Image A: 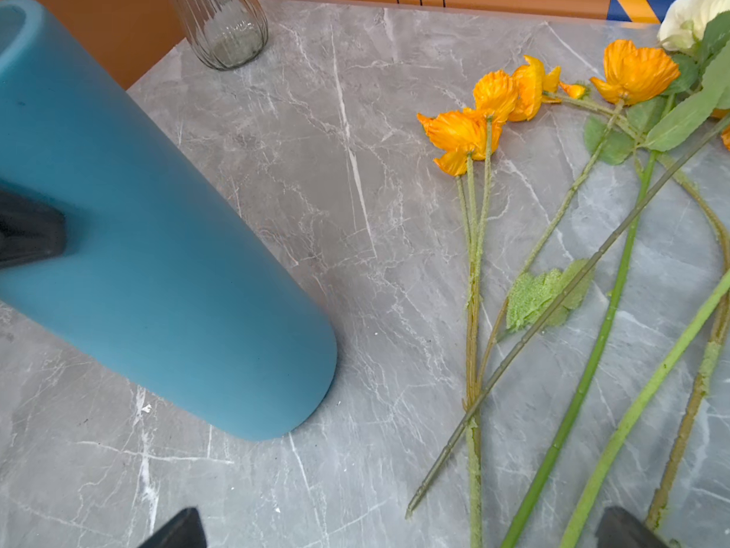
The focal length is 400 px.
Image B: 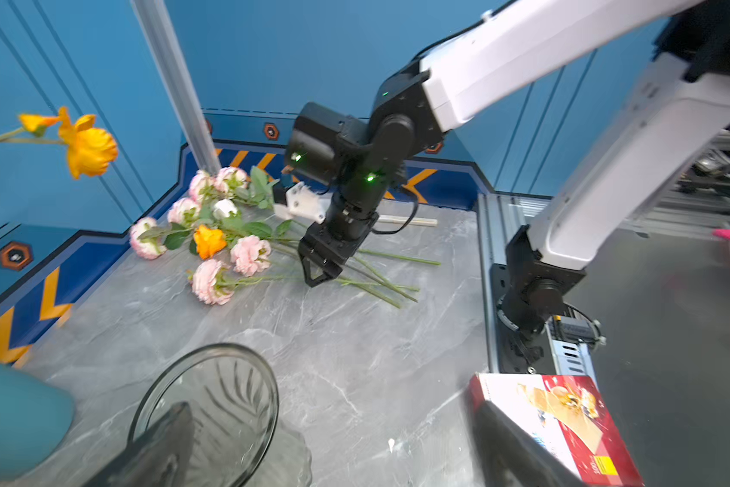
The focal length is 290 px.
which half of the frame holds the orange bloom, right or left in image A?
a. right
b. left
a. right
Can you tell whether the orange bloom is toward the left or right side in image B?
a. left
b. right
a. left
